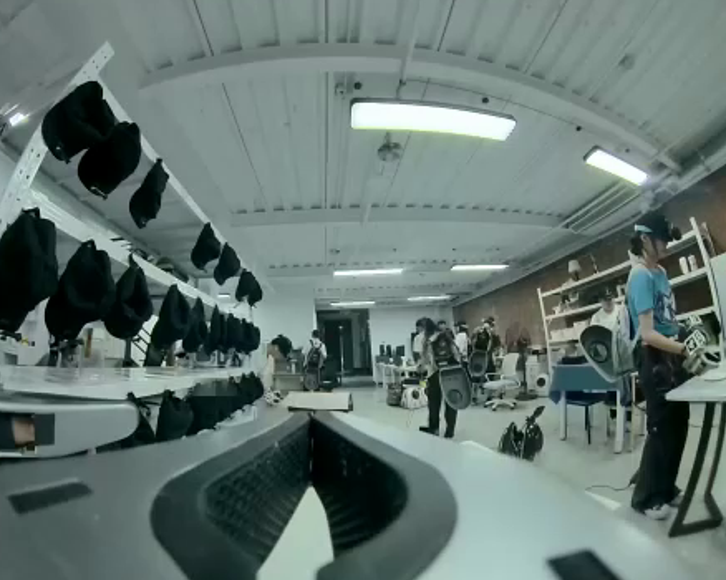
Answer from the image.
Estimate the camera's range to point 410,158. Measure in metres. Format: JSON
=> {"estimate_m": 2.346}
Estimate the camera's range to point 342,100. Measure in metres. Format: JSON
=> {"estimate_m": 1.625}
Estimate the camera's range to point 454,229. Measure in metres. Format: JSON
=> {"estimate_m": 3.954}
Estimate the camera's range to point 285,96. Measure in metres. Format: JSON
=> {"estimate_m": 1.503}
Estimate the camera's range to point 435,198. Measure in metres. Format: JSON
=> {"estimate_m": 3.076}
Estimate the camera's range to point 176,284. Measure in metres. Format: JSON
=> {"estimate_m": 0.836}
